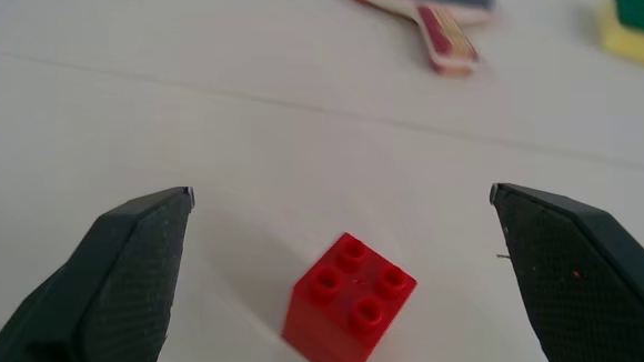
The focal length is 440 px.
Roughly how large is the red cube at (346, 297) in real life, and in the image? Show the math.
Real size ~ 4.3 cm
Edges: (307, 356), (377, 254)
Size in the image = sqrt((377 - 307)**2 + (356 - 254)**2) = 124 px
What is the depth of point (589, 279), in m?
0.069
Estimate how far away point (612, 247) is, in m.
0.067
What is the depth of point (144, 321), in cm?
7.4
